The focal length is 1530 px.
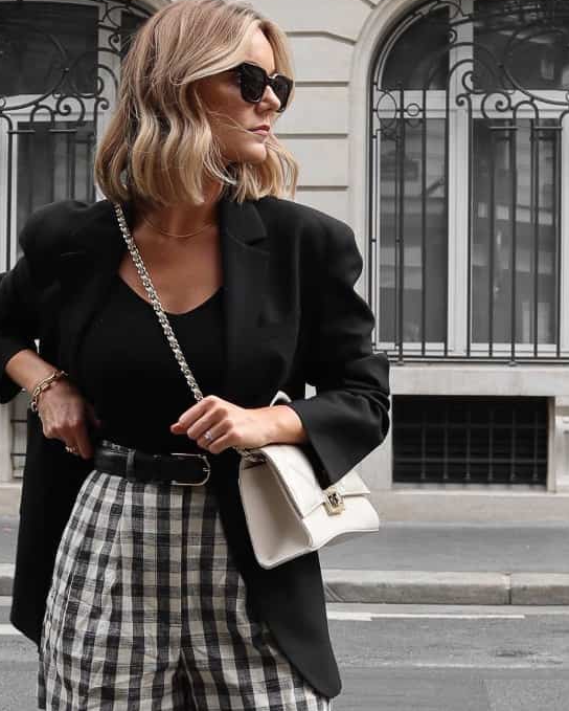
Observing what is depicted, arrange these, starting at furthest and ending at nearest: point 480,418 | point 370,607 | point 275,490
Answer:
point 480,418 > point 370,607 > point 275,490

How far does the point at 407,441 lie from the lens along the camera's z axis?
39.7 ft

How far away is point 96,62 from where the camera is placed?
1219 cm

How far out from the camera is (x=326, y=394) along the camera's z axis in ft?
7.92

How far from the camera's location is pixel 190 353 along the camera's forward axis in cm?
234

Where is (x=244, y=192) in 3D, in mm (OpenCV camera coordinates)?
(-65, -262, 2453)

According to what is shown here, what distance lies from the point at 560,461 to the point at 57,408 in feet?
32.0

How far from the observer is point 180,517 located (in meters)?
2.34

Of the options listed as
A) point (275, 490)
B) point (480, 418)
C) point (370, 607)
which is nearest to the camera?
point (275, 490)

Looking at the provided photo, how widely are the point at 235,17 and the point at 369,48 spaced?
9598 millimetres

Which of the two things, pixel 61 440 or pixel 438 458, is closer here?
pixel 61 440

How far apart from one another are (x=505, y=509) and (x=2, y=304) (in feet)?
30.8

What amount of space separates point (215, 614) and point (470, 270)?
32.9 ft

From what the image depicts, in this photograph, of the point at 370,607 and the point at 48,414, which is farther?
the point at 370,607

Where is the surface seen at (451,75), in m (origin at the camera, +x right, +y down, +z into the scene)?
(1.31, -2.19, 12.08)

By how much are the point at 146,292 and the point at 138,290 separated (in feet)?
0.10

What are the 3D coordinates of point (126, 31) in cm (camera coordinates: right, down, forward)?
(-127, -260, 1225)

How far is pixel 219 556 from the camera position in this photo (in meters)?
2.34

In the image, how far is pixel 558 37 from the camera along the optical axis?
1210cm

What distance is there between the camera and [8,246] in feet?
40.2

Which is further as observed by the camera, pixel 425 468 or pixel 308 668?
pixel 425 468

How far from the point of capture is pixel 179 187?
7.78 ft

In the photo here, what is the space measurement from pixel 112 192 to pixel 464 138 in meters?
9.86
